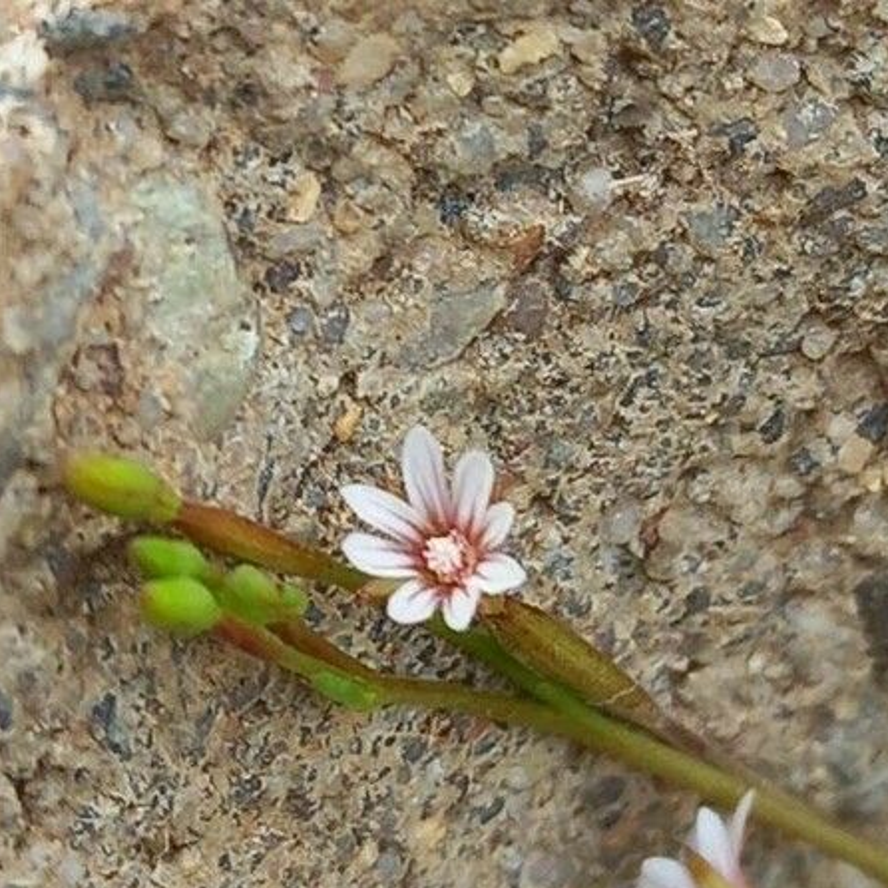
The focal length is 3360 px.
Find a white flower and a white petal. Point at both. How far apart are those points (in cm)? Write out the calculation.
White flower: pixel (435, 536), depth ≈ 18.0 cm
White petal: pixel (425, 476), depth ≈ 18.2 cm
Gap in the image plane ≈ 0.3 cm
Depth gap = 18.2 - 18.0 = 0.2 cm
Distance = √(gap in the image plane² + depth gap²) = √(0.3² + 0.2²) = 0.4 cm
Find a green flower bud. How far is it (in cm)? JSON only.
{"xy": [120, 486], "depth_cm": 16.9}
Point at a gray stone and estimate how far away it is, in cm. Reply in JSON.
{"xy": [194, 301], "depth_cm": 17.7}
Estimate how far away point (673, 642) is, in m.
0.20
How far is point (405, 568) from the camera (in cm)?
18.0
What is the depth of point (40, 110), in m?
0.17
